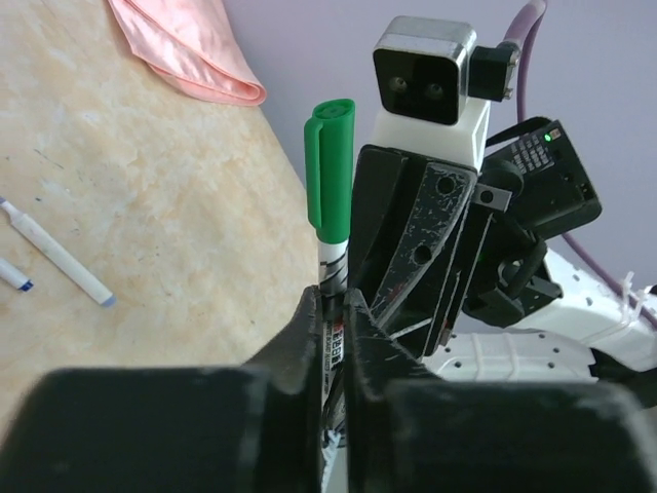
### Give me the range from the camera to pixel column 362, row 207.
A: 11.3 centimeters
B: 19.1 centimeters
B: 19.1 centimeters

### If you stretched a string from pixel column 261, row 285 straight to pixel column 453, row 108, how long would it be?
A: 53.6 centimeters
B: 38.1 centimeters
B: 38.1 centimeters

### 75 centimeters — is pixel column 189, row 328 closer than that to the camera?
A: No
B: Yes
B: Yes

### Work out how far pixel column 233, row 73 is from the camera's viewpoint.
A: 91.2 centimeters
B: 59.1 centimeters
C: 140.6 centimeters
B: 59.1 centimeters

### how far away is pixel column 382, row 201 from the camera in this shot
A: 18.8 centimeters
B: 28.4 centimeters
A: 18.8 centimeters

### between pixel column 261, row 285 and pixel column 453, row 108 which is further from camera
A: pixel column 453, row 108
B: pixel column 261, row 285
B: pixel column 261, row 285

